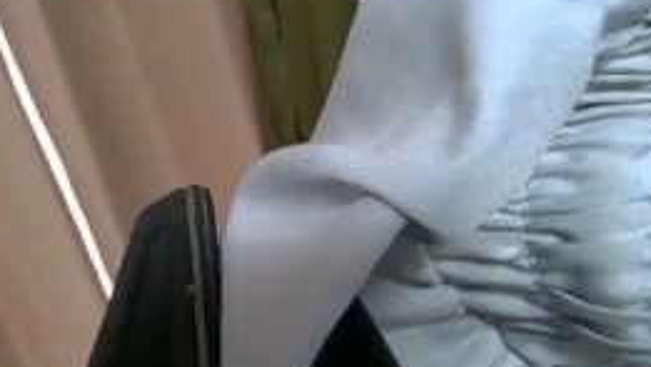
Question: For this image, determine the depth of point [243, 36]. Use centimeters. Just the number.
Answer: 83.4

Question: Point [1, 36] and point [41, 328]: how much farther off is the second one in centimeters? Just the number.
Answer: 16.2

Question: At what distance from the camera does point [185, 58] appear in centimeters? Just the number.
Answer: 82.3

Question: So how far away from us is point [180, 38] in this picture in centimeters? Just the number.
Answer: 81.1

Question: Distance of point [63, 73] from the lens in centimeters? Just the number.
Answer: 74.6

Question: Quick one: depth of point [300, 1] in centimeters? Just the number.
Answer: 70.7

